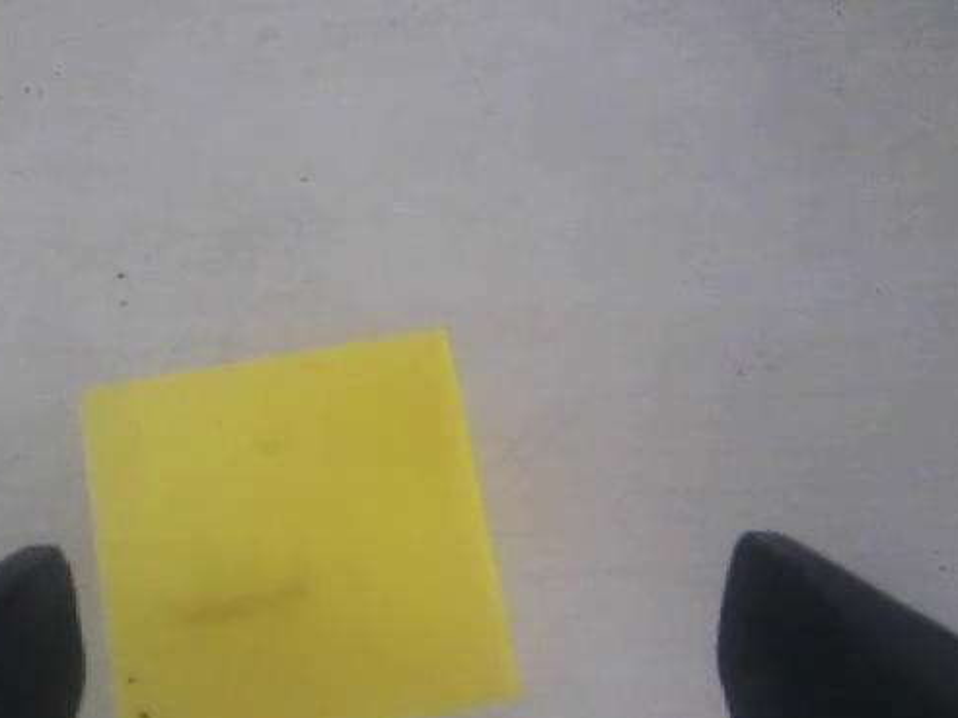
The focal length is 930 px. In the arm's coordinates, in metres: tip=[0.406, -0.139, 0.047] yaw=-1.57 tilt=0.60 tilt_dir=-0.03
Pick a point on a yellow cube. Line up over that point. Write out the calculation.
Yellow cube: at (294, 547)
Spot straight below the gripper: (384, 646)
Gap right in the picture ≈ -0.015 m
Gap up in the picture ≈ 0.015 m
Picture right, in the arm's axes = (cos(yaw), sin(yaw)) = (cos(-1.57), sin(-1.57)) = (0.001, -1.000)
Picture up, in the arm's axes = (-sin(yaw), cos(yaw)) = (1.000, 0.001)
Move = gap right · picture right + gap up · picture up = -0.015 · (0.001, -1.000) + 0.015 · (1.000, 0.001) = (0.015, 0.015) m
Target = tip + move = (0.406, -0.139) + (0.015, 0.015) = (0.421, -0.124) m
Length of the move = √(0.015² + 0.015²) = 0.021 m
Lined up already (within 0.02 m)? 0.021 ≥ 0.02, so no
